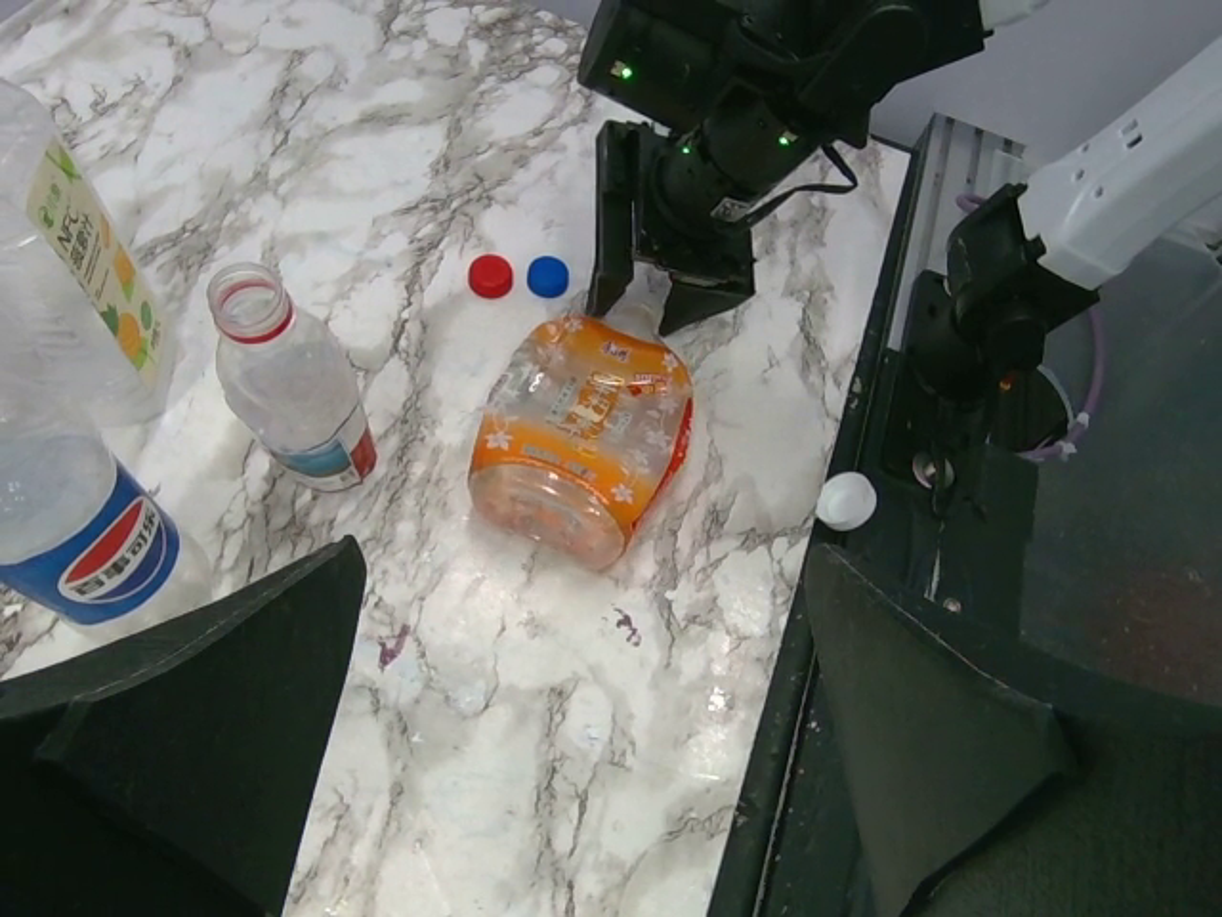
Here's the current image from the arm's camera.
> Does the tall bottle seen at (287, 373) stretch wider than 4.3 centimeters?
yes
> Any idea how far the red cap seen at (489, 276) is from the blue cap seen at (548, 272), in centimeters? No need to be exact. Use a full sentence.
The red cap seen at (489, 276) and the blue cap seen at (548, 272) sit about 4 centimeters from each other.
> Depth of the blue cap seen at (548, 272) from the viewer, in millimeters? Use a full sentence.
Relative to the camera, the blue cap seen at (548, 272) sits at a depth of 543 millimeters.
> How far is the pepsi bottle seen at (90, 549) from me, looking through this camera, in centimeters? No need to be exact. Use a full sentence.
In camera coordinates, the pepsi bottle seen at (90, 549) has a depth of 29 centimeters.
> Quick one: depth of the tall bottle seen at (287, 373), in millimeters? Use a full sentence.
From where the picture was taken, the tall bottle seen at (287, 373) is about 335 millimeters away.
